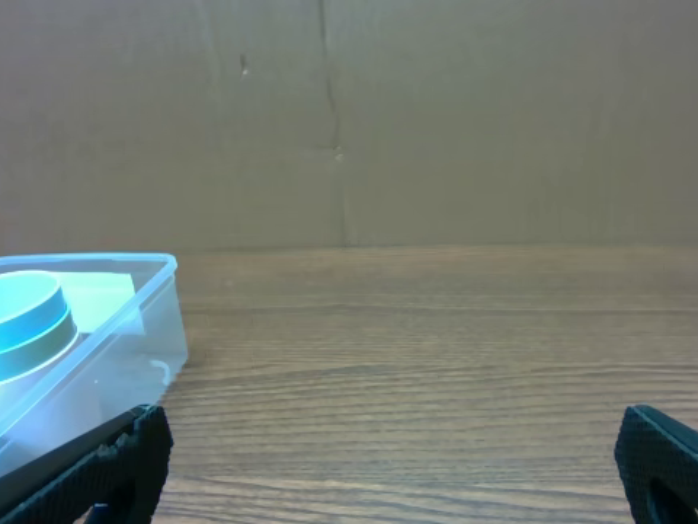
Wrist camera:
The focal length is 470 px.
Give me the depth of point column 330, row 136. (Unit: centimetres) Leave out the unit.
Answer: 58.1
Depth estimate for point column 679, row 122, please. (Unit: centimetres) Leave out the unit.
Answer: 50.8
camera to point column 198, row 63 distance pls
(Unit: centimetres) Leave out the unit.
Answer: 56.8
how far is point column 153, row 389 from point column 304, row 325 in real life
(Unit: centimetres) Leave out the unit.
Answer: 14.8
